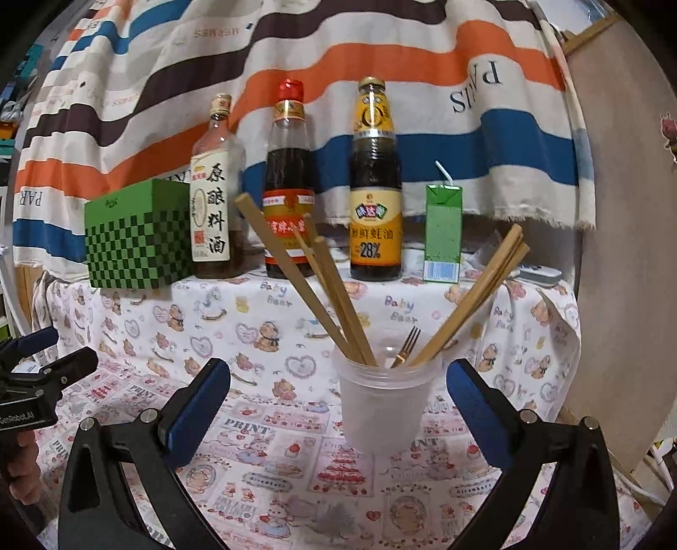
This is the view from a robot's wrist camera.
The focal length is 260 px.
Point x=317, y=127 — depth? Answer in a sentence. From the viewpoint of this photo, point x=317, y=127 is 29.6 cm away.
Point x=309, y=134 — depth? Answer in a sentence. From the viewpoint of this photo, point x=309, y=134 is 30.8 cm away.
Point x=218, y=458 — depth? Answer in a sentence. From the viewpoint of this photo, point x=218, y=458 is 18.7 cm away.
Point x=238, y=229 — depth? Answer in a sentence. From the viewpoint of this photo, point x=238, y=229 is 31.4 cm away.
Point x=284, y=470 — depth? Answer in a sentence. From the viewpoint of this photo, point x=284, y=470 is 18.5 cm away.
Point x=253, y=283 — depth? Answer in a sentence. From the viewpoint of this photo, point x=253, y=283 is 27.5 cm away.
